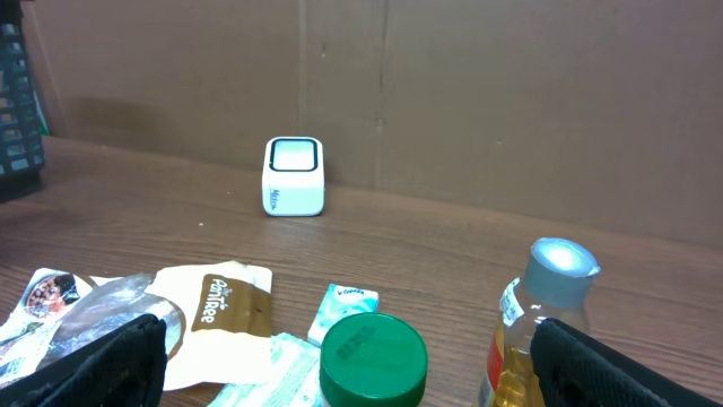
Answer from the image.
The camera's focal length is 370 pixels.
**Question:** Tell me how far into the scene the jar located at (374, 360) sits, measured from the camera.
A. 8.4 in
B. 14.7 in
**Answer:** A

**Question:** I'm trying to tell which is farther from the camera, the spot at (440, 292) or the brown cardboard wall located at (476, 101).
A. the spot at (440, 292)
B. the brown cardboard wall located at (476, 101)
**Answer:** B

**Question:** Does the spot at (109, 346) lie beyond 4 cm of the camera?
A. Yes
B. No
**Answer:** A

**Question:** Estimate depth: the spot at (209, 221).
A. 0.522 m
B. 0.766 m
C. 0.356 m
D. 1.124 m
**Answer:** A

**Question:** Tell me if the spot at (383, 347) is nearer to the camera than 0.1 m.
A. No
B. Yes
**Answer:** A

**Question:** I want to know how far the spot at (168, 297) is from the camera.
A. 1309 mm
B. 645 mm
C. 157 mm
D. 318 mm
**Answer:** D

